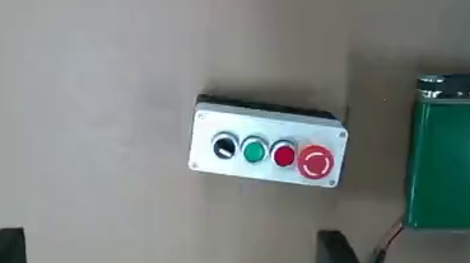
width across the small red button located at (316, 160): 4 centimeters
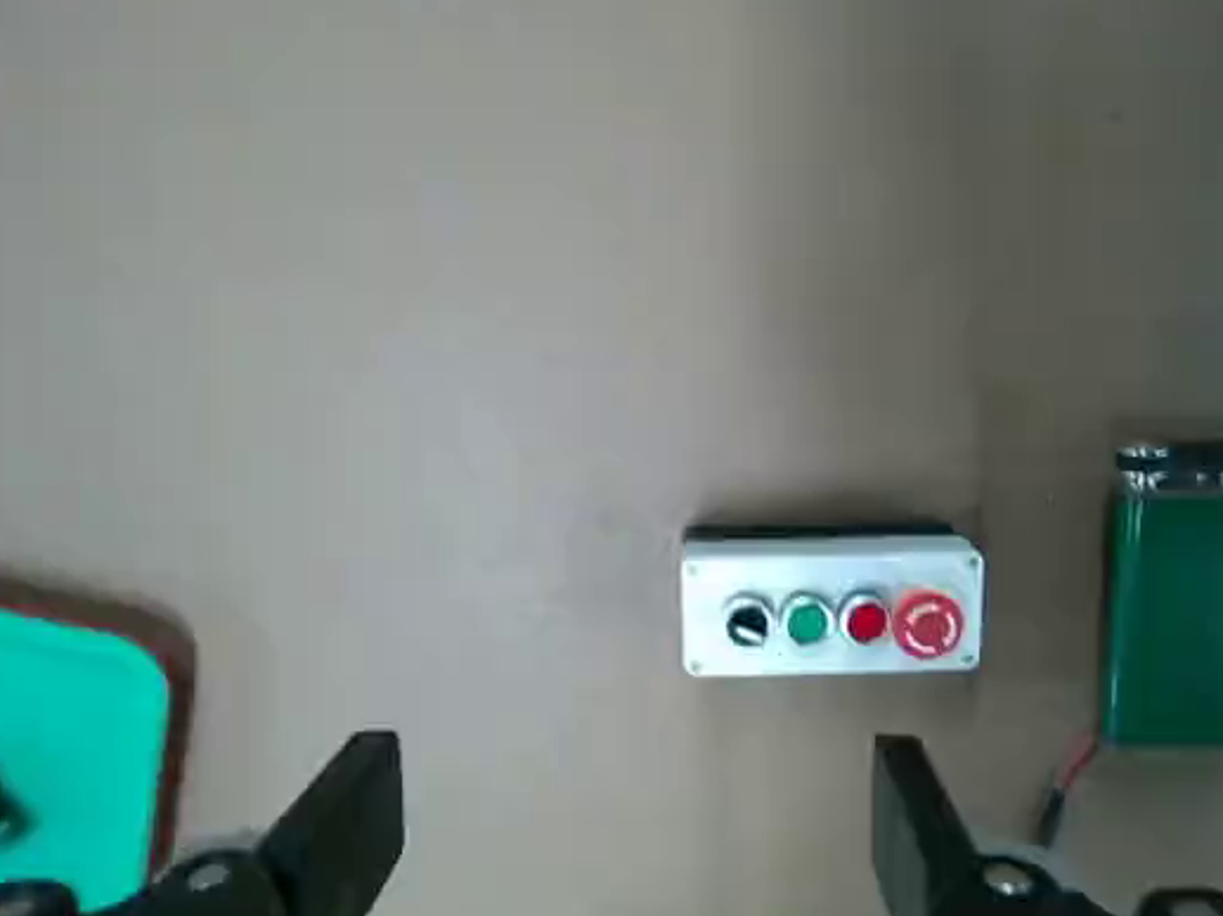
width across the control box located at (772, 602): 8 centimeters
